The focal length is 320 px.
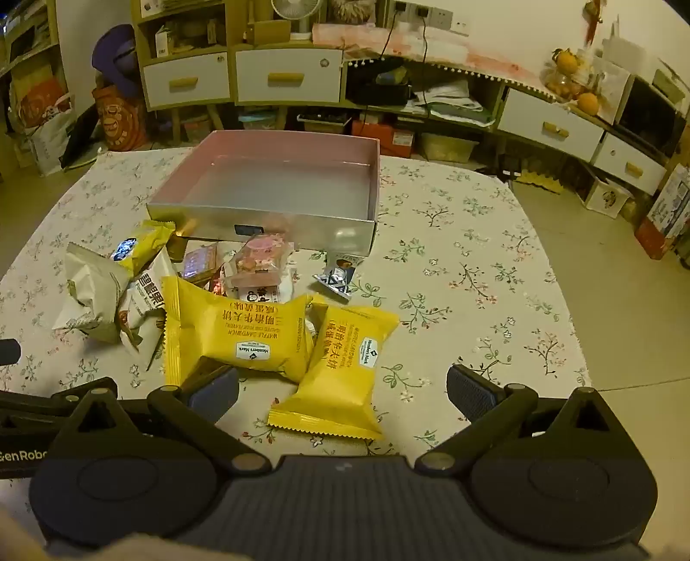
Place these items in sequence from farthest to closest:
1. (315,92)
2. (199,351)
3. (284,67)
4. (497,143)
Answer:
(497,143), (315,92), (284,67), (199,351)

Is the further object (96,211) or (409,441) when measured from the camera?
(96,211)

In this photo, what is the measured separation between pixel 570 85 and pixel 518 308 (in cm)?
127.2

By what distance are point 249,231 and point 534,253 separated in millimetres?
345

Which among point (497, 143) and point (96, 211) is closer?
point (96, 211)

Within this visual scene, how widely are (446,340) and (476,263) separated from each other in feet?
0.37

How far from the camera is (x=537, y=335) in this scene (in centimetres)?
27.9

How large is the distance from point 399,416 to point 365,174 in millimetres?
330

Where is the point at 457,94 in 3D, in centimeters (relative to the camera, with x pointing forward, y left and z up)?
(91.6, -40.4, 69.7)

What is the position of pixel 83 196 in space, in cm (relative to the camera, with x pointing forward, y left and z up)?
(39.2, 43.7, 16.4)

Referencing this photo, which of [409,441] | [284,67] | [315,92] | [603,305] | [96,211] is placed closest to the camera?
[409,441]

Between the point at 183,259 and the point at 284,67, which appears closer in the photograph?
the point at 183,259

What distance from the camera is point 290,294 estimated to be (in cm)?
27.0

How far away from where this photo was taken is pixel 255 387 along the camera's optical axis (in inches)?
9.11

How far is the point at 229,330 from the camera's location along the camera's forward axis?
19.4 centimetres

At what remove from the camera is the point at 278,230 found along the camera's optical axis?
0.31 metres

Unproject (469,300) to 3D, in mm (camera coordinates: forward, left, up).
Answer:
(303, -127, -7)

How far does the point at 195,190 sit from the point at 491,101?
103.0 cm

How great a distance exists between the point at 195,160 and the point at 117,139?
117.6 cm

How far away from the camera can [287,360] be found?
217 mm

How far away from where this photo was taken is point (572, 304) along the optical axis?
2.489 feet

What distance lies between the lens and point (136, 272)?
27.0cm

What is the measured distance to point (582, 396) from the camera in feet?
0.23
